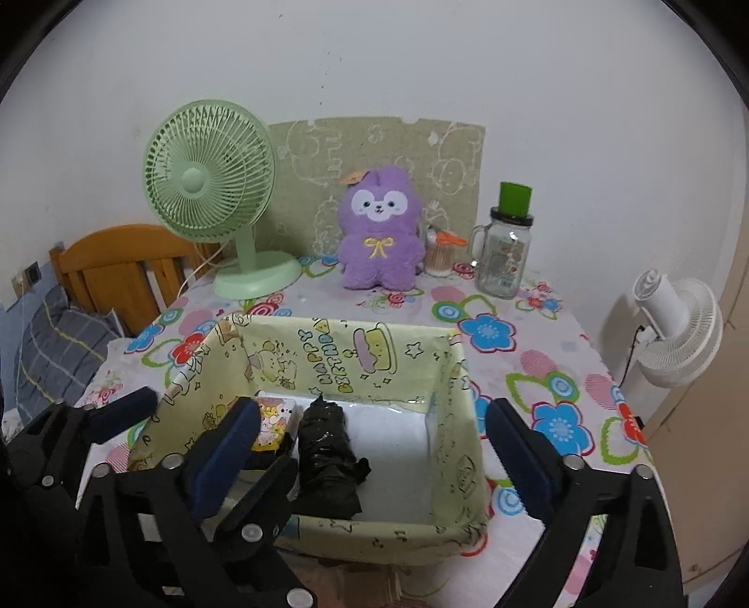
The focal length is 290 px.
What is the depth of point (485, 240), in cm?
42.3
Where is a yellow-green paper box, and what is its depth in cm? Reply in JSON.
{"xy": [327, 341], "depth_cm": 22.5}
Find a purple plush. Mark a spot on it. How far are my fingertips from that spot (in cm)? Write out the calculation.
Where the fingertips would meet: pixel (374, 400), depth: about 12.9 cm
Purple plush: pixel (380, 234), depth: about 43.1 cm
Forward = object depth - fingertip depth = 43.1 - 12.9 = 30.2 cm
Right of the fingertips: about 1.2 cm
Down from the fingertips: about -17.0 cm
Distance = sqrt(forward^2 + right^2 + down^2) = sqrt(30.2^2 + 1.2^2 + (-17.0)^2) = 34.7 cm
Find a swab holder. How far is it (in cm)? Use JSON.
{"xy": [440, 257], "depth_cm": 48.6}
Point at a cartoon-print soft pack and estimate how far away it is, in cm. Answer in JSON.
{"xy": [273, 418], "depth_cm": 22.0}
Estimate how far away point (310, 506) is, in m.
0.15
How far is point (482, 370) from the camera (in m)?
0.31
